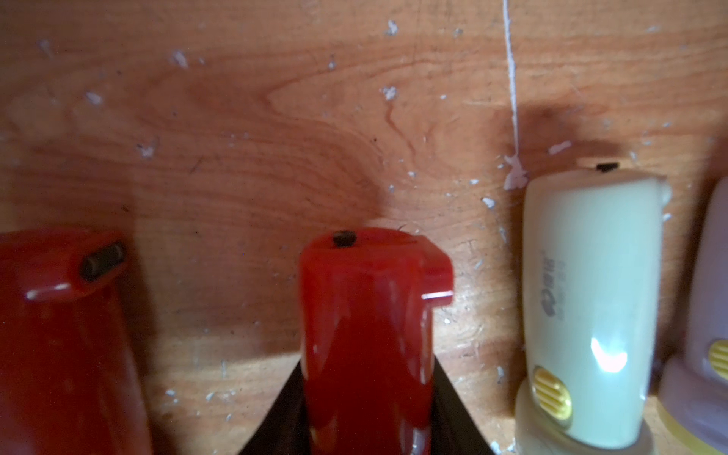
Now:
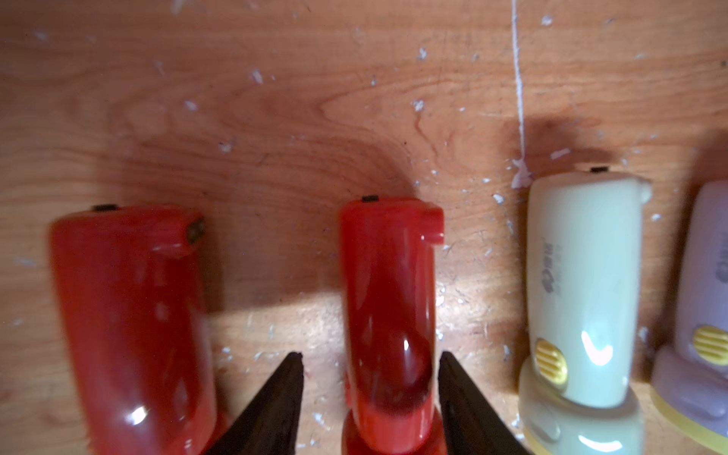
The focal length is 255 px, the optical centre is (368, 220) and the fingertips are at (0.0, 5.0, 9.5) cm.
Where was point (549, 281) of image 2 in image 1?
[550, 303]
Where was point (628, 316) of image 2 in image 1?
[643, 346]
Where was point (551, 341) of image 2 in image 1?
[552, 372]
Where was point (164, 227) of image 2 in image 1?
[43, 263]
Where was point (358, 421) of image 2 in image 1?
out of view
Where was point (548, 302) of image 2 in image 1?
[548, 327]
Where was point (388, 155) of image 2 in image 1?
[354, 155]
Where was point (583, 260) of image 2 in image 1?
[593, 280]
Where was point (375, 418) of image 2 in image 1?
out of view
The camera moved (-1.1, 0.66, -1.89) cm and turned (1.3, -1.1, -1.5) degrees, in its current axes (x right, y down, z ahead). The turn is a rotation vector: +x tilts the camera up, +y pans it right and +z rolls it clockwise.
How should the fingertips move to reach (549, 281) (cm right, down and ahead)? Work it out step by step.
Same point in image 1: (550, 303)
Lens distortion: small
With the camera's turn undone = (550, 303) rotated by (-1.3, 1.1, 1.5) degrees = (557, 316)
Shift in y = 316 − 281 = 35 px
Pixels from centre = 316 − 220 = 96 px
Depth = (focal length × move down − pixels from centre × move ahead) / shift = (255 × 0.66 − 96 × (-1.89)) / 35 = (168.3 − (-181.44)) / 35 = 349.74 / 35 = 10.0 cm
Right of the camera = (x − centre x) × depth / focal length = (549 − 368) × 10.0 / 255 = 7.1 cm
Down from the camera = (y − centre y) × depth / focal length = (281 − 220) × 10.0 / 255 = 2.4 cm
Offset = (right, down, depth) − fingertips = (7.1, 2.4, 10.0) − (0.0, 5.0, 9.5) = (7.1, -2.6, 0.5) cm
Is that point where the fingertips would close? no
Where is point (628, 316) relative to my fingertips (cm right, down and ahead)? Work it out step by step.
Same point in image 1: (643, 346)
Lens distortion: small
With the camera's turn undone = (643, 346) rotated by (-1.3, 1.1, 1.5) degrees = (654, 364)
Shift in y = 364 − 316 = 48 px
Pixels from centre = 364 − 220 = 144 px
Depth = (focal length × move down − pixels from centre × move ahead) / shift = (255 × 0.66 − 144 × (-1.89)) / 48 = (168.3 − (-272.16)) / 48 = 440.46 / 48 = 9.2 cm
Right of the camera ≈ 9.4 cm
Down from the camera ≈ 3.3 cm
Offset = (right, down, depth) − fingertips = (9.4, 3.3, 9.2) − (0.0, 5.0, 9.5) = (9.4, -1.7, -0.3) cm
Is that point where the fingertips would close? no
